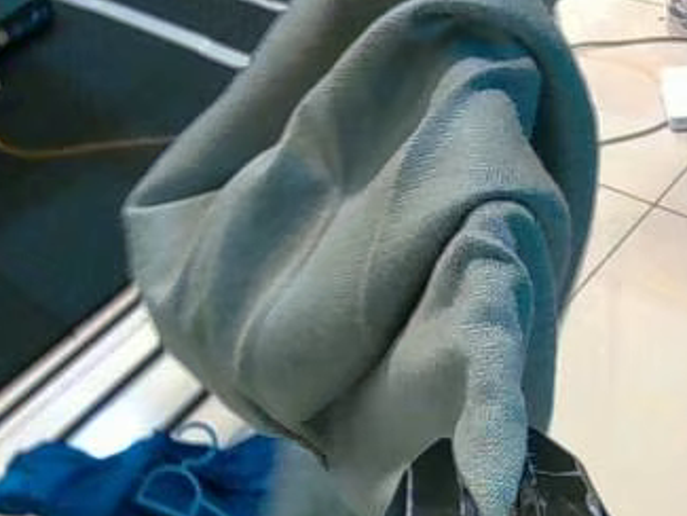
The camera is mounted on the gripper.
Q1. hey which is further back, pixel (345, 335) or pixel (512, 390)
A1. Pixel (345, 335).

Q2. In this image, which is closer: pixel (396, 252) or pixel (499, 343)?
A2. Pixel (499, 343).

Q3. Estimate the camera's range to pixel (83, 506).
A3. 99.5 centimeters.

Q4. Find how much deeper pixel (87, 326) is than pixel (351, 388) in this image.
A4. 119.9 centimeters.

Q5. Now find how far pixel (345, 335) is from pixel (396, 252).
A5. 1.9 centimeters.

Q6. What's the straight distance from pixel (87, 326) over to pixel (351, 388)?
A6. 126.5 centimeters.

